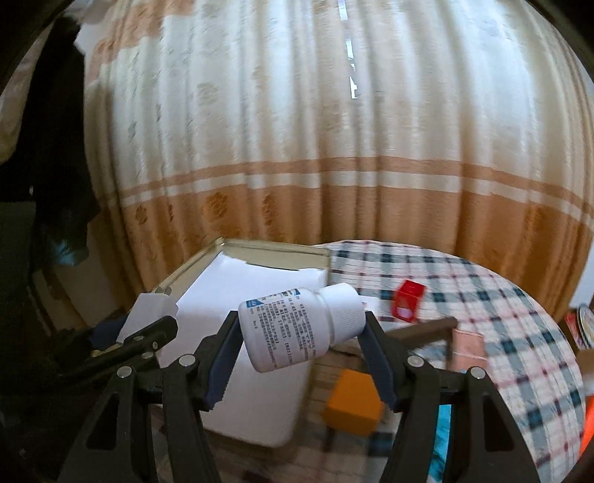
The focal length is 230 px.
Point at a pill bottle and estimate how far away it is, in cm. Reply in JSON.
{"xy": [289, 327], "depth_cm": 9.1}
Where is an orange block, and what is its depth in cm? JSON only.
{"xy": [353, 409], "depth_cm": 13.0}
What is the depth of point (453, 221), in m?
0.399
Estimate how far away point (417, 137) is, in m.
0.387
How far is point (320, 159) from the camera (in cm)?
49.0
